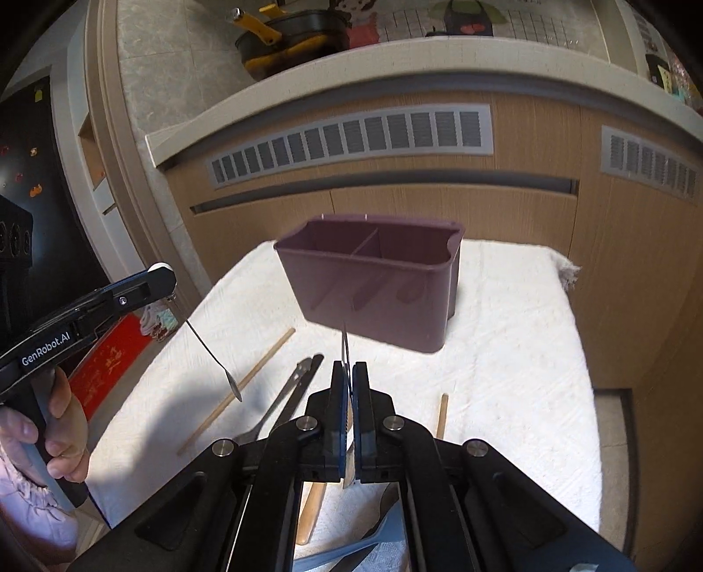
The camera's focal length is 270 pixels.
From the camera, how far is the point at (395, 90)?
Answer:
31.4 centimeters
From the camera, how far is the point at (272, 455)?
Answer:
6.4 centimeters
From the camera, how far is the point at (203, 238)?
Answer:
68.8 centimeters
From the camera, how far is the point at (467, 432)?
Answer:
18.7 centimeters
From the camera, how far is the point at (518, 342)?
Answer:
24.1 centimeters
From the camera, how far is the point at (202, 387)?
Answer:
27.6 centimeters
